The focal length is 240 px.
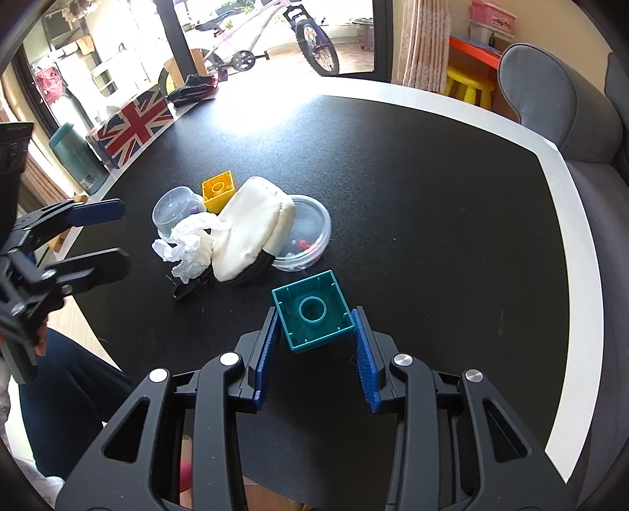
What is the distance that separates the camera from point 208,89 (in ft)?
1.33

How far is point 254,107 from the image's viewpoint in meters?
0.33

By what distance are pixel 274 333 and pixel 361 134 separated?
246 mm

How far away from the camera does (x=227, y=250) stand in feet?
0.53

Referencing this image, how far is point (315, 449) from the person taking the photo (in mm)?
115

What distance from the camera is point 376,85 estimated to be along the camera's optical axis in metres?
0.33

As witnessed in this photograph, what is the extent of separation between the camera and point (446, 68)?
2.533ft

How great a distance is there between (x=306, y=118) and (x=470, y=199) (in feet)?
0.75

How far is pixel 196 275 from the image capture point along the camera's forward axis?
0.554 feet

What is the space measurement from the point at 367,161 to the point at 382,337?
18.9cm

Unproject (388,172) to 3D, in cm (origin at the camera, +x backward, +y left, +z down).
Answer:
(-21.9, -7.2, -8.1)

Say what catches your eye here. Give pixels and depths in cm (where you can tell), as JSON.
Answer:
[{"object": "teal block", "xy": [313, 315], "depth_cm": 11.4}, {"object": "clear lid", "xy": [311, 232]}]

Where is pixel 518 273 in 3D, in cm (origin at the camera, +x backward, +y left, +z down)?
(-15.1, -17.3, 1.5)

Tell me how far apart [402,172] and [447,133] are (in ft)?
0.38

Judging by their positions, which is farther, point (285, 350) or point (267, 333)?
point (285, 350)

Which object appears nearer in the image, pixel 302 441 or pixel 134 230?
pixel 302 441

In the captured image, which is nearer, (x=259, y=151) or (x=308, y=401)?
(x=308, y=401)

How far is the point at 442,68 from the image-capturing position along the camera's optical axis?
77.9 centimetres
